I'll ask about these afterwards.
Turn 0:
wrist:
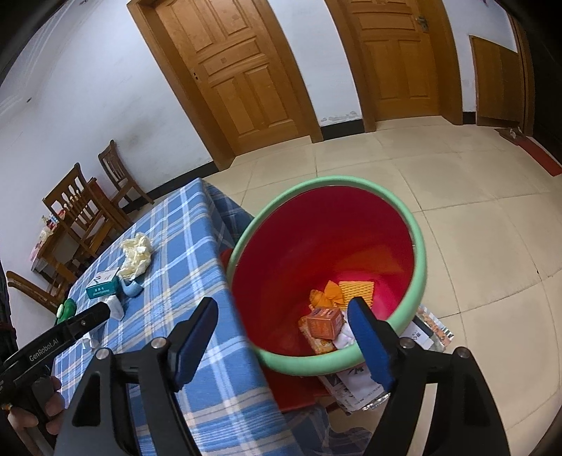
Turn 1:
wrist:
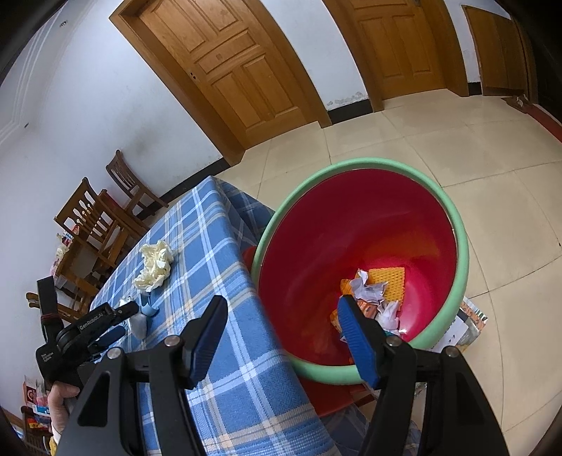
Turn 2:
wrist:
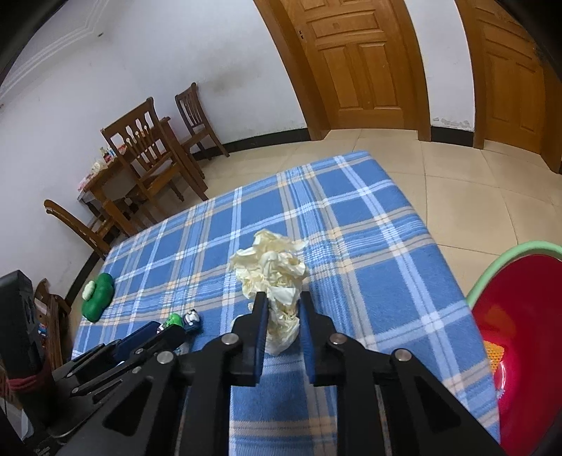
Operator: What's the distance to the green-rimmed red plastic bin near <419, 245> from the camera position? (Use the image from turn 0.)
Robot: 17.3 centimetres.
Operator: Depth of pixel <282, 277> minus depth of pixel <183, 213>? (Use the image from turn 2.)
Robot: -21.0 centimetres.
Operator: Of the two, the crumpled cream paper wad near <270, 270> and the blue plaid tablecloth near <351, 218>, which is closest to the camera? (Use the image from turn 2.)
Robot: The crumpled cream paper wad.
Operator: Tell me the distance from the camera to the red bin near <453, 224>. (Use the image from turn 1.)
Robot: 14.5 centimetres.
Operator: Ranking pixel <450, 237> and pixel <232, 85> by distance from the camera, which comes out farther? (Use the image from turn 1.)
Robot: Pixel <232, 85>.
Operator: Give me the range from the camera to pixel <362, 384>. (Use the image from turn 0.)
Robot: 30.7 centimetres.
